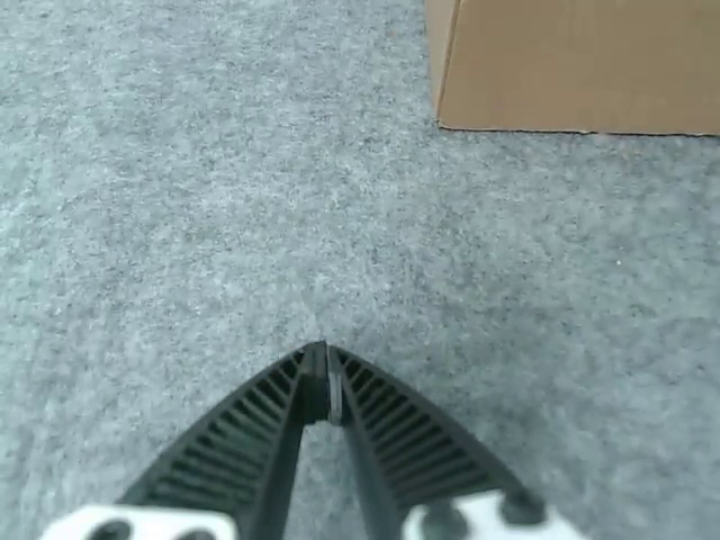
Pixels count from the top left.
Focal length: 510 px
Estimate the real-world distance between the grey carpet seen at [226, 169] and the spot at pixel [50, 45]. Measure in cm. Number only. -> 13.8
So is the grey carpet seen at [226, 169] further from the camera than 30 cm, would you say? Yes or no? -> No.
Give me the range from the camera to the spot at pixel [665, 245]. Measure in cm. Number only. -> 20.4
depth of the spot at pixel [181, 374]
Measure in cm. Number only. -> 17.7
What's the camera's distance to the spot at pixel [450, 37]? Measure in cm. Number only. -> 19.9
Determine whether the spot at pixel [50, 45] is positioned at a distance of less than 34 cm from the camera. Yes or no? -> Yes.
